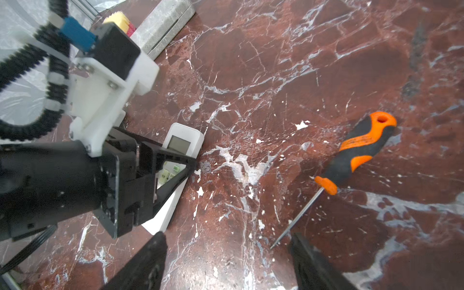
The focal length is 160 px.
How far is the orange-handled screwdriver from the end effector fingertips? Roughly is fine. 0.14 meters
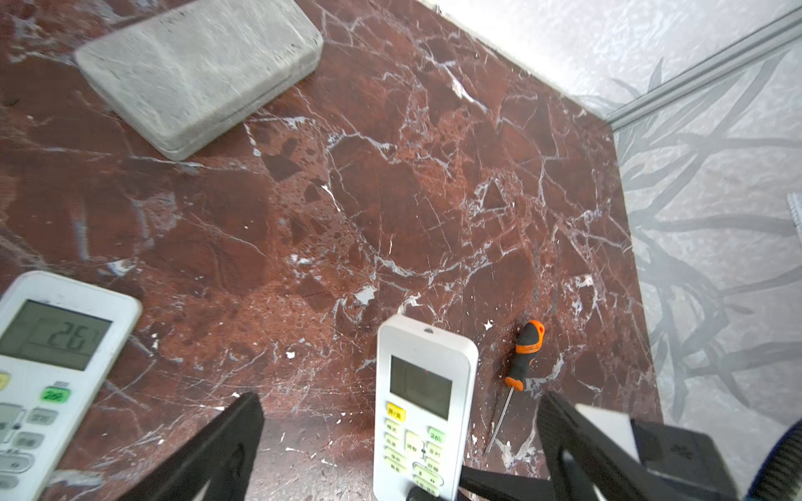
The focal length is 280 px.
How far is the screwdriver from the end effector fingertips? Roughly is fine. 0.29 meters
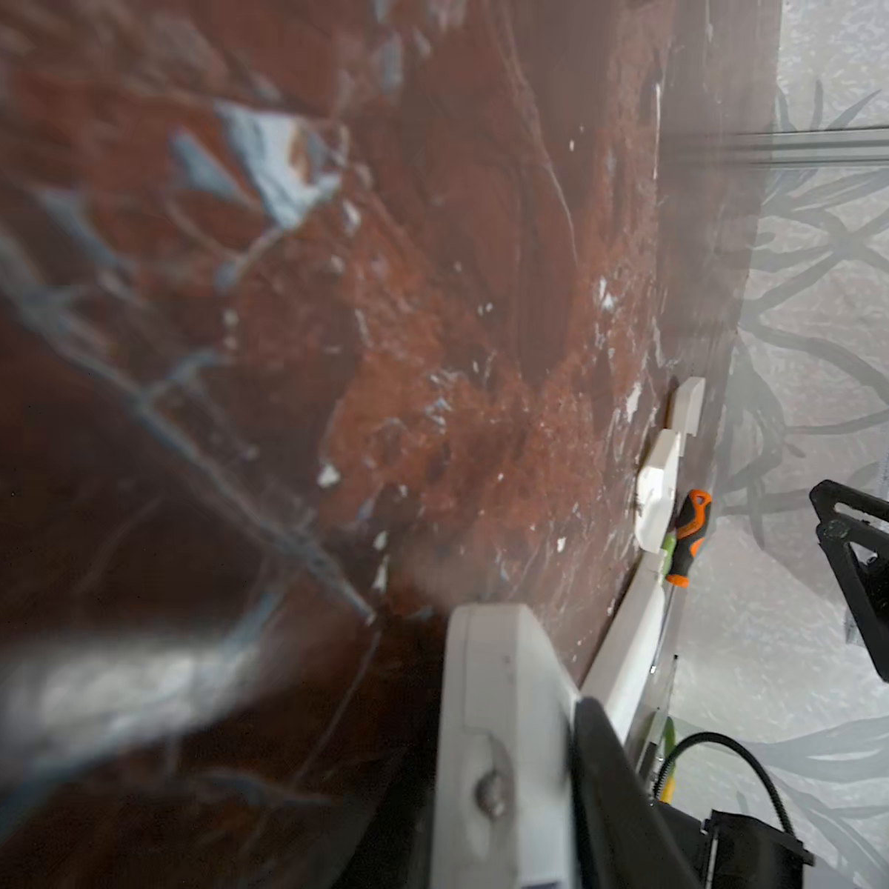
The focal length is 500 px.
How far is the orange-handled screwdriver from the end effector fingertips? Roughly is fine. 0.36 meters
